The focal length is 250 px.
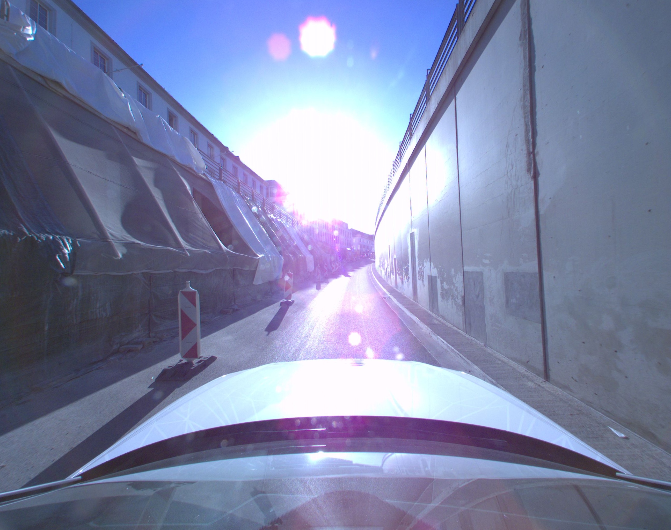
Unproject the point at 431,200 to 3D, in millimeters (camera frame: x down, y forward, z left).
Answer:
(-1662, 6665, -2433)

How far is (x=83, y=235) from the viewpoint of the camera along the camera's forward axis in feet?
13.1

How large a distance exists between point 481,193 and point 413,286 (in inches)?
206

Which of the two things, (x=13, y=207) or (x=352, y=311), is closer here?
(x=13, y=207)

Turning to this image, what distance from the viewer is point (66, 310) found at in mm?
3725

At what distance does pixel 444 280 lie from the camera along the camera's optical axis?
19.6 ft

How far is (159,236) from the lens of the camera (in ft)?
18.7

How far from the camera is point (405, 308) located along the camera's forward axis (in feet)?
26.0

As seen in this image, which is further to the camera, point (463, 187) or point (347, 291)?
point (347, 291)

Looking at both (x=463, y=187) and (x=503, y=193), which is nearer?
(x=503, y=193)

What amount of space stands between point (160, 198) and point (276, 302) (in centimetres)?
518

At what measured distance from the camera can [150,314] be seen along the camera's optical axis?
5.28 m

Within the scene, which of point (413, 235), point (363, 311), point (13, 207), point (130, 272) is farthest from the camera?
point (413, 235)

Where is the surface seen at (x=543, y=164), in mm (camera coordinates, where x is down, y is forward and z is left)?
(-1109, 2857, -2314)

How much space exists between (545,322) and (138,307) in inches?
263

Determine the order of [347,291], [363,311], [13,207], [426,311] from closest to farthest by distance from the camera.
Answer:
[13,207] < [426,311] < [363,311] < [347,291]

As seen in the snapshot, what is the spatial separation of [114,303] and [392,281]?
1204 cm

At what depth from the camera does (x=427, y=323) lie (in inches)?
231

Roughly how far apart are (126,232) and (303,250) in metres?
17.0

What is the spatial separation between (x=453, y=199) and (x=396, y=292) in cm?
689

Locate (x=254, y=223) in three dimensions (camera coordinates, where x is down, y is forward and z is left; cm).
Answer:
(-211, 1356, 464)

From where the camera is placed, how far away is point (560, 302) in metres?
2.71

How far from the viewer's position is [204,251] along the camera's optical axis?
7035 millimetres
